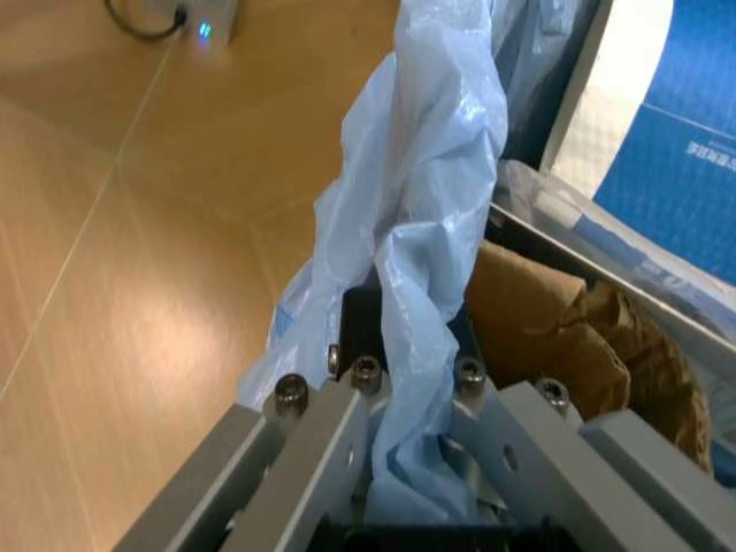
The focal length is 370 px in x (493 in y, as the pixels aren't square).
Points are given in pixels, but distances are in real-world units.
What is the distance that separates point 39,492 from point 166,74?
0.457 m

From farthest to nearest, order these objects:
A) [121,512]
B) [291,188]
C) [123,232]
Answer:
[291,188]
[123,232]
[121,512]

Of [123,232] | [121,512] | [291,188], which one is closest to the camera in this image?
[121,512]

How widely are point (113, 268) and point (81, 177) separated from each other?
0.111 m

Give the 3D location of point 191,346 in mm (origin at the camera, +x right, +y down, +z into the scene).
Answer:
(-238, 70, 509)

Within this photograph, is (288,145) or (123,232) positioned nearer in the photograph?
(123,232)

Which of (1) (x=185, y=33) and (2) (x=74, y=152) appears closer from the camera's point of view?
(2) (x=74, y=152)

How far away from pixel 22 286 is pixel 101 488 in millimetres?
217

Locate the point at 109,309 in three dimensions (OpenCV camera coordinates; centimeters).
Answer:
(-33.9, 3.2, 49.2)

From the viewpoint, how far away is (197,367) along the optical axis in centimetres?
50.4

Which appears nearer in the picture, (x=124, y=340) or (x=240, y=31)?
(x=124, y=340)

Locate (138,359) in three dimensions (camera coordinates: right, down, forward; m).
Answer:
(-0.299, 0.080, 0.488)

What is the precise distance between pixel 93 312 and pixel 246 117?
305 mm

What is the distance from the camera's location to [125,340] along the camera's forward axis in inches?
19.25

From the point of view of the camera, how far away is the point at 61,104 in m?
0.533

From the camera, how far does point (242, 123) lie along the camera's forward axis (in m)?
0.603

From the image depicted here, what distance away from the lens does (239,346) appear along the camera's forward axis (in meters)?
0.525

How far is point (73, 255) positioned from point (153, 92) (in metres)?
0.217

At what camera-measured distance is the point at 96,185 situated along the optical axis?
0.522m

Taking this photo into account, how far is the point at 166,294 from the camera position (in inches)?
20.29

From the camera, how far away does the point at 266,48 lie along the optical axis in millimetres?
645

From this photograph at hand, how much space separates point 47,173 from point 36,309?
14.4 centimetres

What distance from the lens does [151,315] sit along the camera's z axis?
0.504m
